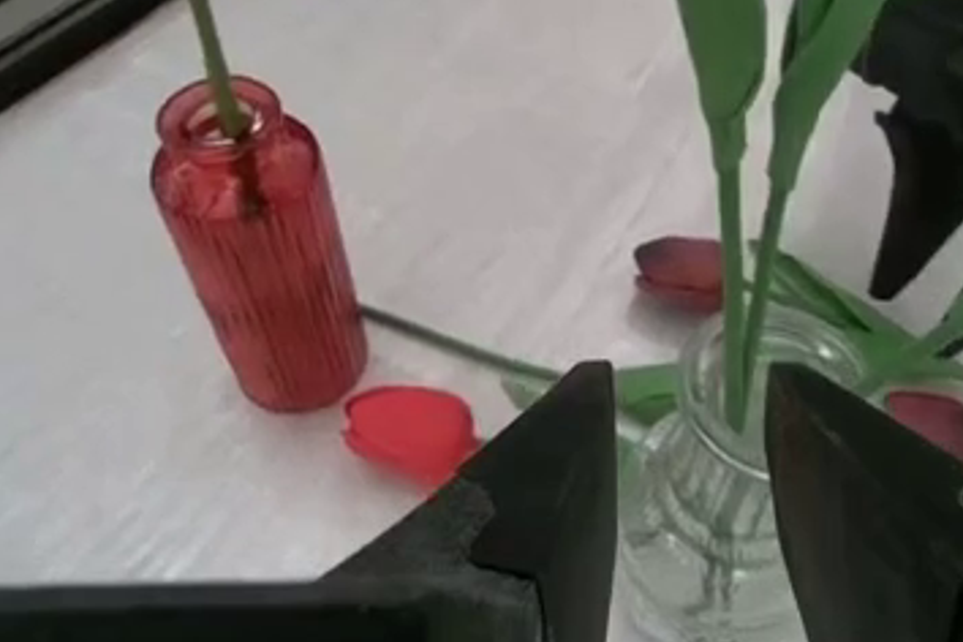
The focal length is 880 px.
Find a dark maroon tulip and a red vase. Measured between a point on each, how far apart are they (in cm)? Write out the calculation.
Dark maroon tulip: pixel (676, 259), depth ≈ 38.3 cm
Red vase: pixel (240, 189), depth ≈ 26.4 cm
Gap across the image ≈ 14.1 cm
Depth gap = 38.3 - 26.4 = 11.9 cm
Total distance = √(gap across the image² + depth gap²) = √(14.1² + 11.9²) = 18.5 cm
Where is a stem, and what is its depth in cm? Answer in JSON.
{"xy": [229, 112], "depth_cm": 25.6}
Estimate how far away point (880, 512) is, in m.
0.07
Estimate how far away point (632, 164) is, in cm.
44.7
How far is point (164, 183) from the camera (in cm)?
26.5
